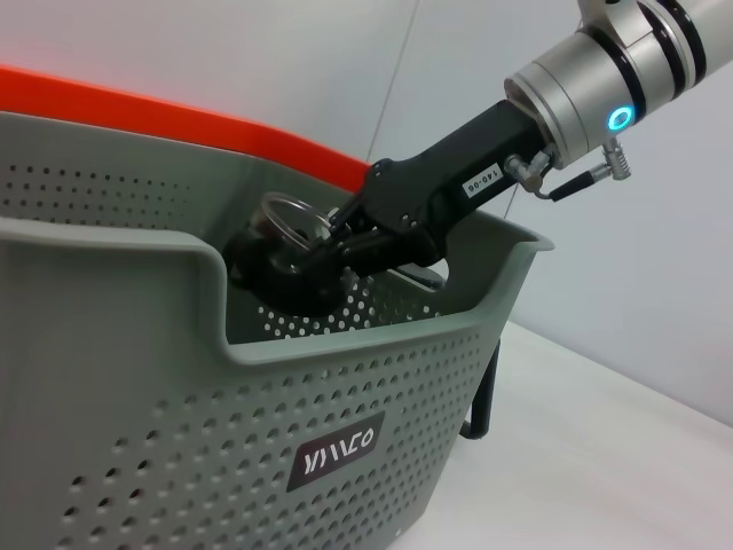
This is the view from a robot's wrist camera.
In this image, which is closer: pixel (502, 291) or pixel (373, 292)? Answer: pixel (502, 291)
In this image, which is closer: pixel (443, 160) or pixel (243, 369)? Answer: pixel (243, 369)
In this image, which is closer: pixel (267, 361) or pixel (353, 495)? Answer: pixel (267, 361)
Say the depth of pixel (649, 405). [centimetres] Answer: 81.6
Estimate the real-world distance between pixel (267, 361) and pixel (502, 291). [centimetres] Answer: 17.0
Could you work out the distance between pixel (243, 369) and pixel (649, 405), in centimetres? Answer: 71.5
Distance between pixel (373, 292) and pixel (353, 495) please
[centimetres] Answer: 19.6
